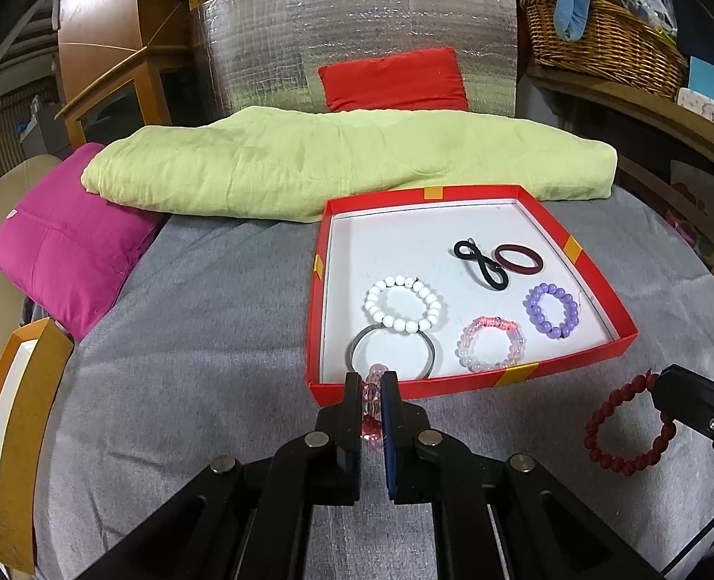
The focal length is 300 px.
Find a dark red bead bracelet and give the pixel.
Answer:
(621,430)

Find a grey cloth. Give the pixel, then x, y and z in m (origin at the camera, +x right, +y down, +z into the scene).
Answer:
[195,359], at (-0.149, 0.062, 0.242)

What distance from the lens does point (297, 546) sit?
44 millimetres

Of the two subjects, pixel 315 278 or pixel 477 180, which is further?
pixel 477 180

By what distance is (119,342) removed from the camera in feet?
0.875

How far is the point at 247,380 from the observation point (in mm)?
223

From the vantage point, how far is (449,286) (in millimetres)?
263

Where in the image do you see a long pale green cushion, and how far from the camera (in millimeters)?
(347,163), 373 millimeters

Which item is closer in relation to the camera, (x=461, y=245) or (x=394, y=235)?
(x=461, y=245)

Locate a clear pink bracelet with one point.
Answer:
[491, 344]

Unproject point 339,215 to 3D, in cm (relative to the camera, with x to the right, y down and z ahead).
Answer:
(-2.3, -9.6, 38.0)

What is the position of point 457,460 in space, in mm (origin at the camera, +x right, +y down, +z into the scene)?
(26, 44, 66)

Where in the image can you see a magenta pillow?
(68, 246)

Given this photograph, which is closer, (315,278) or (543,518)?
(543,518)

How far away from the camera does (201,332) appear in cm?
26.6

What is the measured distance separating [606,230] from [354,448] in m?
0.461

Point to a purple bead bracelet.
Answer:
(552, 310)

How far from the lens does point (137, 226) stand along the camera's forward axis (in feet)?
1.252

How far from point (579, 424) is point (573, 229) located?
28.6 cm

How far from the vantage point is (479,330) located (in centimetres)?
22.2

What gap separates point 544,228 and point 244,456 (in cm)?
38.2

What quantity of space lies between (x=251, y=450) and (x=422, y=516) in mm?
120

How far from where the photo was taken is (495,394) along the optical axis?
0.184 metres
